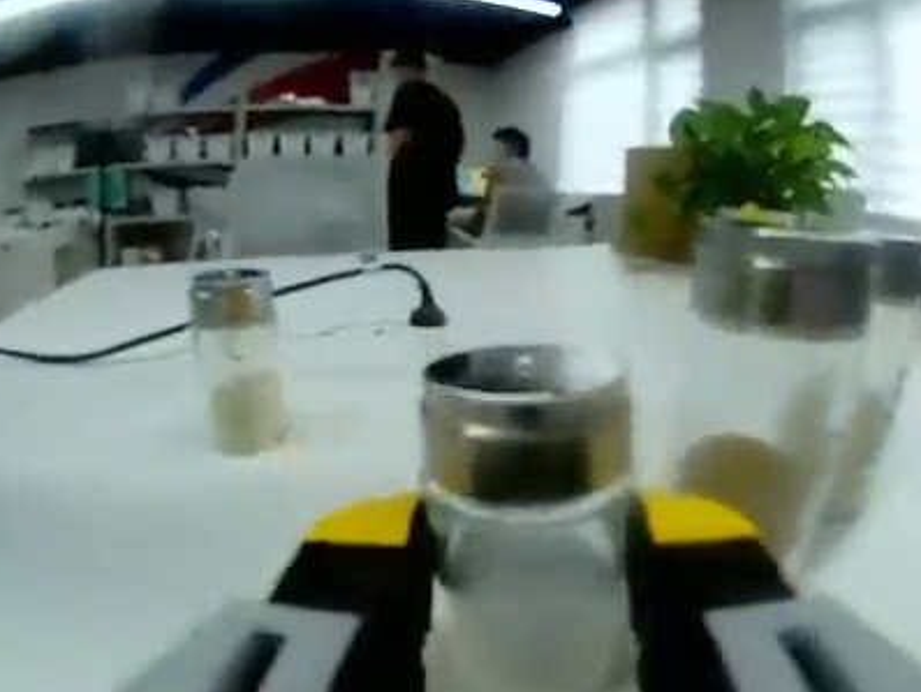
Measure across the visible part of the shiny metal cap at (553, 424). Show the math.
Real size ≈ 4.0 cm
Edges: (424, 424), (630, 424)
Apparent size = 630 − 424 = 206 px
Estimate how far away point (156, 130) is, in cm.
364.5
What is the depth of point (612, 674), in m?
0.09
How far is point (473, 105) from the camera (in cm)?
530.2
